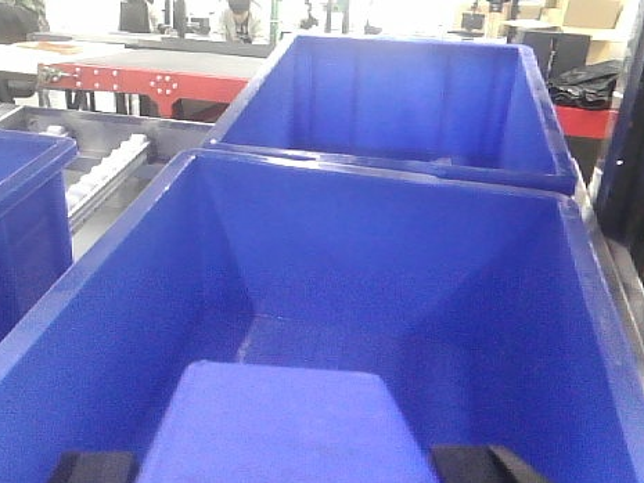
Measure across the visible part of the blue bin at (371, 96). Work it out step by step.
Actual size ≈ 36.1 cm
Edges: (251, 81), (557, 121)
Apparent size = √((557 − 251)² + (121 − 81)²) = 309 px
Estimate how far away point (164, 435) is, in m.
0.096
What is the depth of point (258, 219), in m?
0.654
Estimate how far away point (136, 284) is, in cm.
52.8
